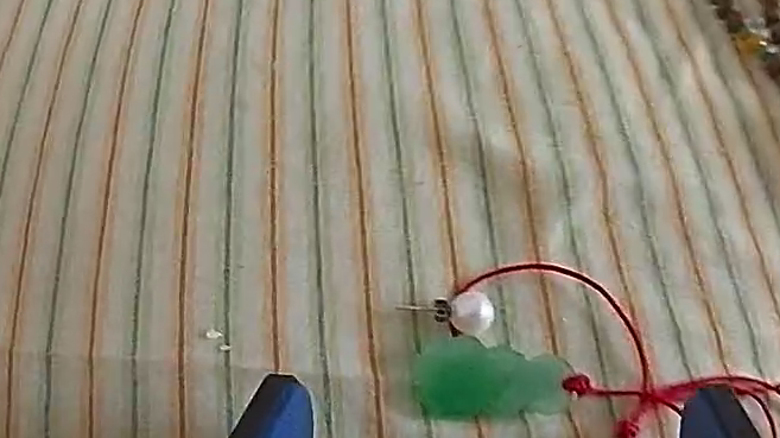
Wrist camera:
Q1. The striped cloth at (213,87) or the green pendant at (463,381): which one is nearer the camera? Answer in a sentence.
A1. Of the green pendant at (463,381) and the striped cloth at (213,87), the one nearer the lens is the green pendant.

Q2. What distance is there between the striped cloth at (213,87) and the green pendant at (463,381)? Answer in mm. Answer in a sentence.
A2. The Euclidean distance from the striped cloth at (213,87) to the green pendant at (463,381) measures 91 mm.

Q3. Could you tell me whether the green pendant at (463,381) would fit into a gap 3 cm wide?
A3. Yes.

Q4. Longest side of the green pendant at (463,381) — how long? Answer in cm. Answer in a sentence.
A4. In real life, the green pendant at (463,381) is about 3.0 cm long.

